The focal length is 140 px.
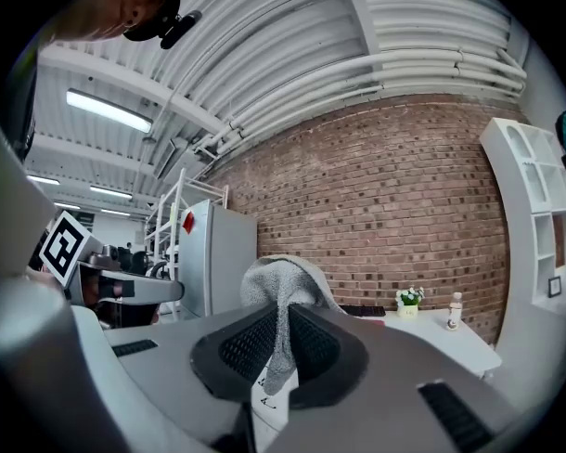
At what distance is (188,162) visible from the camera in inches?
73.39

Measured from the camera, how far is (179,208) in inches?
50.57

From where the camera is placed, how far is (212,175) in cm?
213.1

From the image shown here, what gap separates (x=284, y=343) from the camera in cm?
9.1

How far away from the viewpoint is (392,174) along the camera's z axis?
32.73 inches

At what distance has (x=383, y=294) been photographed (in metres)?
0.756

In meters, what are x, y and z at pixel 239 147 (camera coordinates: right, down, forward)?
(-0.605, -1.115, 1.784)

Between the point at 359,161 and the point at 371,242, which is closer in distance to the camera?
the point at 371,242

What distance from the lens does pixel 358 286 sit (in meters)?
0.857

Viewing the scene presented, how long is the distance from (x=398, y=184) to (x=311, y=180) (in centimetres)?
68.8

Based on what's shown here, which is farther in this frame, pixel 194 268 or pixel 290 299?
pixel 194 268

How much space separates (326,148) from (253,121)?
871 millimetres

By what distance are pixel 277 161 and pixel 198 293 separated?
54.87 inches

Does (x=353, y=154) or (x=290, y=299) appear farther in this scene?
(x=353, y=154)

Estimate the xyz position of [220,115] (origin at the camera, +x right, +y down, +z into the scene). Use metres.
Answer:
(-0.828, -1.470, 1.499)

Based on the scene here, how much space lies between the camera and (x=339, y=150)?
3.527ft

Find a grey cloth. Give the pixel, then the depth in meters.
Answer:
[280, 273], 0.113 meters

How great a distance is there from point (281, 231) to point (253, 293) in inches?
44.90
